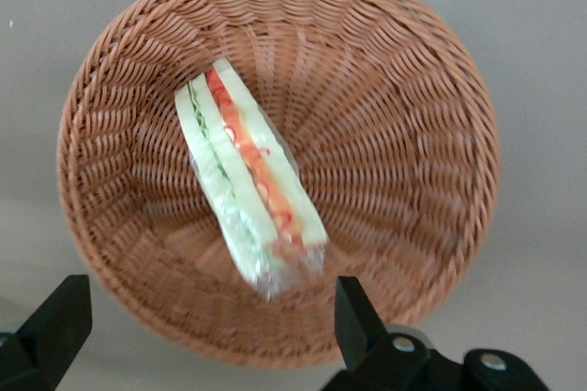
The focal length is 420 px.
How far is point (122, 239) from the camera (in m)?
0.322
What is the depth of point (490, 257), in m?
0.333
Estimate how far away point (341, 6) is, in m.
0.260
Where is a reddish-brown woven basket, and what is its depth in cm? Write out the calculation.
Location: (374, 94)
Edges: (79, 248), (475, 67)
Size in the image = √((475 − 79)² + (248 − 67)²) = 435 px
True size ≈ 28.9 cm
Distance from the camera = focal length × true size ÷ size in the image = 420 × 28.9 ÷ 435 = 27.9 cm
